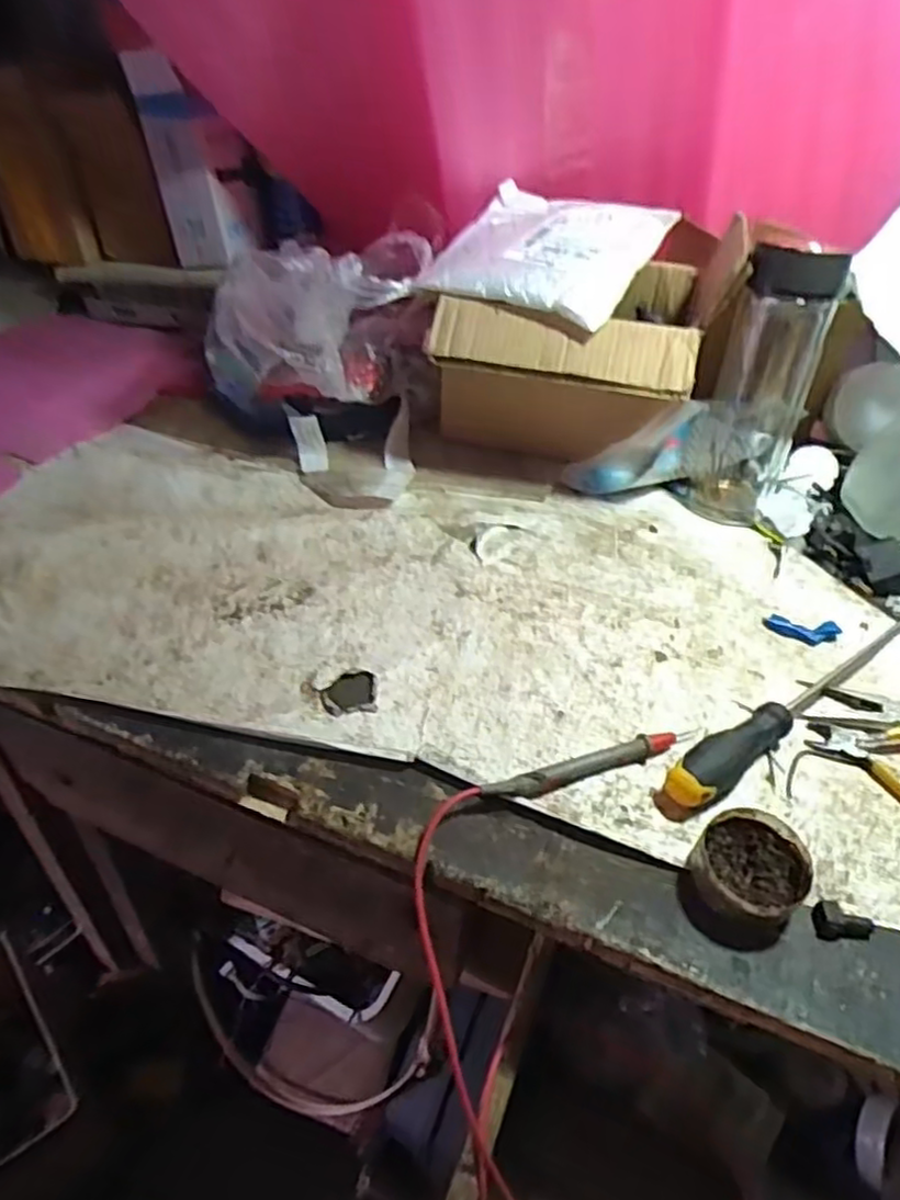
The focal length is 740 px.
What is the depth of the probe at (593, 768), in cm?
43.1
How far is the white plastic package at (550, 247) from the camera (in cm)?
64.2
